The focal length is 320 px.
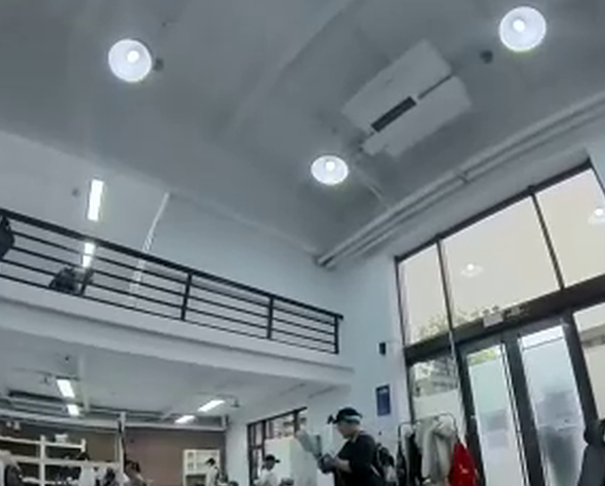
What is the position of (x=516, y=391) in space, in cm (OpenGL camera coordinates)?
(240.2, -163.2, -286.0)

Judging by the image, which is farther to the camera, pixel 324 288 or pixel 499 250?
pixel 324 288

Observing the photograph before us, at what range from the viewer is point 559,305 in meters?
2.810

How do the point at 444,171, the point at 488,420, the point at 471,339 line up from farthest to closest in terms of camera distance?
the point at 444,171 → the point at 471,339 → the point at 488,420

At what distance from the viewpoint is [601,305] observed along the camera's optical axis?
243.3cm

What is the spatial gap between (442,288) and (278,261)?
2.787m

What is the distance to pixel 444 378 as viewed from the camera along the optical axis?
382.1 centimetres

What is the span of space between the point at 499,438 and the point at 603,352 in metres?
1.638

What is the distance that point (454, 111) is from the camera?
3963 mm

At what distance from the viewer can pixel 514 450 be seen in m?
2.546

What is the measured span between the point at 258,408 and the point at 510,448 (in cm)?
568.1

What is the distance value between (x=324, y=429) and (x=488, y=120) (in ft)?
17.452

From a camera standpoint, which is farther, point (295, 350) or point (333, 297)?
point (333, 297)

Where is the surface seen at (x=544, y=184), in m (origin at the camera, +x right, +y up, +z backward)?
(3.131, 1.041, -3.721)

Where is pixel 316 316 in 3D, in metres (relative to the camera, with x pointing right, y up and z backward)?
(0.199, -1.221, -5.557)

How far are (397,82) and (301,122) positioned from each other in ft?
5.822

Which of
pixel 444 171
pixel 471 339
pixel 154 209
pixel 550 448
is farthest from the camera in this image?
pixel 154 209

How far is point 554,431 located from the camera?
88.69 inches

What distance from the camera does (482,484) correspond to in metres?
2.671

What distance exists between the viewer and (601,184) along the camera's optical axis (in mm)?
2833

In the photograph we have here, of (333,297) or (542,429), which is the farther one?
(333,297)

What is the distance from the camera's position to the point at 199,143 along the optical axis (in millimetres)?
5844

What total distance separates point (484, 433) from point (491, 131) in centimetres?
429.1
